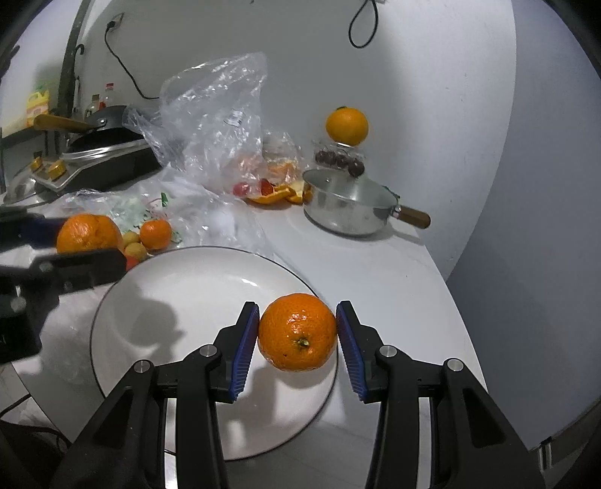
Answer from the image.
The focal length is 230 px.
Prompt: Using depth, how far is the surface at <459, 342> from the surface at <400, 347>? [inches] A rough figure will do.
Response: 3

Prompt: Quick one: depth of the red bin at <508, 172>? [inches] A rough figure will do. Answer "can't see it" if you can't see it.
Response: can't see it

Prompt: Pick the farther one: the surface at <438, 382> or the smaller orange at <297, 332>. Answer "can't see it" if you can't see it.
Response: smaller orange at <297, 332>

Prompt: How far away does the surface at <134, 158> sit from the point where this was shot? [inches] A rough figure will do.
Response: 15

